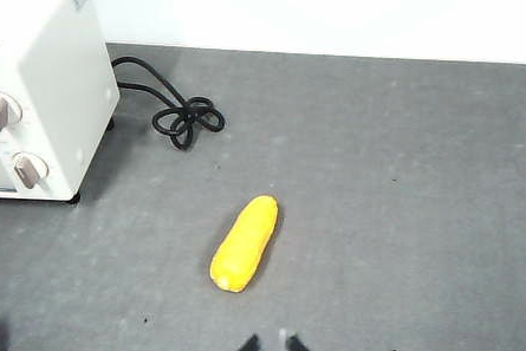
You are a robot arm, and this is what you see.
<question>Let me check the distance from the yellow fruit at (246, 242) to the table at (458, 199). (in cm) Number only.</question>
<answer>27.1</answer>
<question>Does the yellow fruit at (246, 242) fit in 2 cm of space side to side? True or false?</question>
<answer>false</answer>
<question>If I'm looking through this camera, how far away is the table at (458, 199), in cm? Number only.</question>
<answer>64.3</answer>
